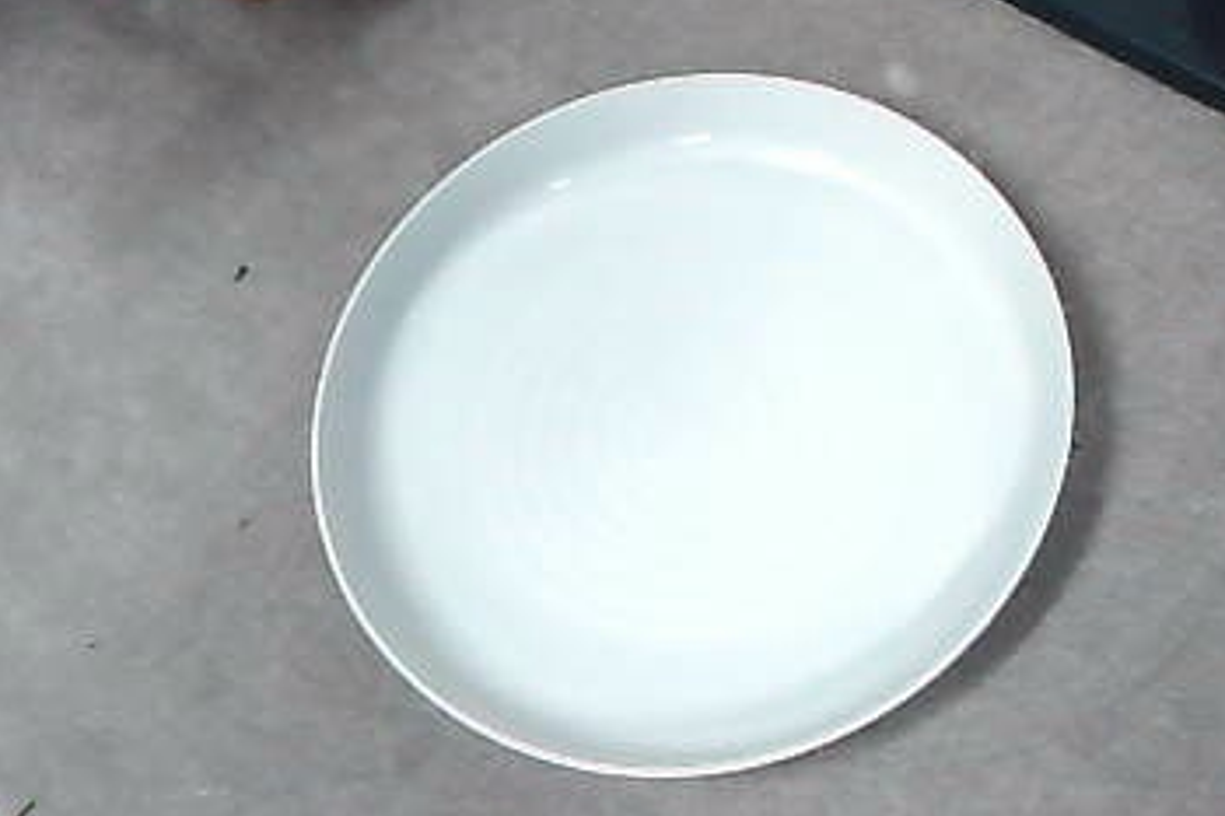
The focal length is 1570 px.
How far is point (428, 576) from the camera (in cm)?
39.4
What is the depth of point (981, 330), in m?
0.381
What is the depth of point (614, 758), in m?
0.359
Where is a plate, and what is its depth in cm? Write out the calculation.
Position in the image: (694, 429)
Edge pixels: (347, 598), (1039, 252)
Apparent size = sqrt((1039 - 347)^2 + (598 - 252)^2) = 774 px
Real size ≈ 18.5 cm
Distance = focal length * real size / apparent size = 1570 * 18.5 / 774 = 37.5 cm
